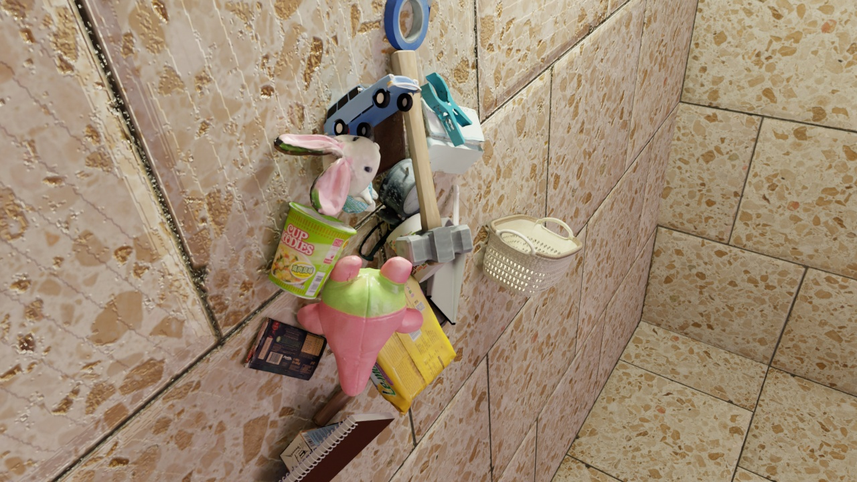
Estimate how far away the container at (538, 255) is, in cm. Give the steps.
Opposite edges: (485, 247), (582, 247)
Physical span ≈ 22.5 cm
Span in the image = 582 - 485 = 97 px
Focal length ≈ 610 px
Depth = focal length · physical span / span in the image = 610 · 22.5 / 97 = 141.5 cm
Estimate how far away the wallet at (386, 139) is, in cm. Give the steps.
Opposite edges: (401, 111), (376, 175)
Physical span ≈ 10.5 cm
Span in the image = √((401 - 376)² + (175 - 111)²) = 69 px
Depth = focal length · physical span / span in the image = 610 · 10.5 / 69 = 92.8 cm
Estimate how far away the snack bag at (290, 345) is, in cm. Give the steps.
Opposite edges: (252, 343), (318, 364)
Physical span ≈ 10.2 cm
Span in the image = √((318 - 252)² + (364 - 343)²) = 69 px
Depth = focal length · physical span / span in the image = 610 · 10.2 / 69 = 90.2 cm
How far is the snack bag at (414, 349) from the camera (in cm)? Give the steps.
Opposite edges: (420, 285), (379, 393)
Physical span ≈ 19.7 cm
Span in the image = √((420 - 379)² + (393 - 285)²) = 116 px
Depth = focal length · physical span / span in the image = 610 · 19.7 / 116 = 103.6 cm
